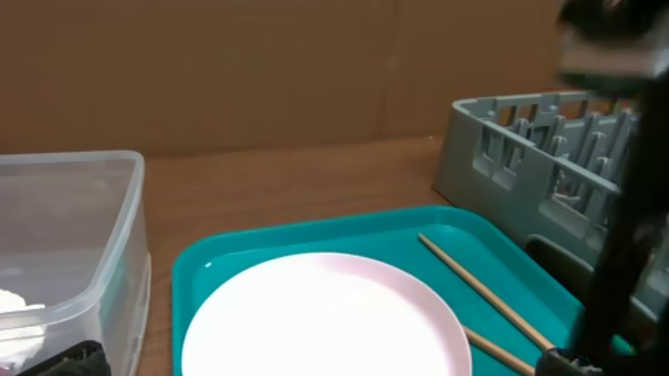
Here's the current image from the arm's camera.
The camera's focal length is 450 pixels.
What's the distance to the plate at x=323, y=352 from the camera position? Answer in inches.
11.8
Does the spot at x=653, y=49 or the spot at x=374, y=171 sit farther from the camera?
spot at x=374, y=171
Who is nearer to the camera, the spot at x=625, y=66 or the spot at x=554, y=265?
spot at x=625, y=66
Depth-wise, which is further back, the spot at x=335, y=7 or the spot at x=26, y=223?
spot at x=335, y=7
Is the spot at x=246, y=100 more distant from the camera than 50 in?
No.
How far do you reckon the spot at x=374, y=171 is from the plate at x=323, y=352? Answer in inches.
12.4
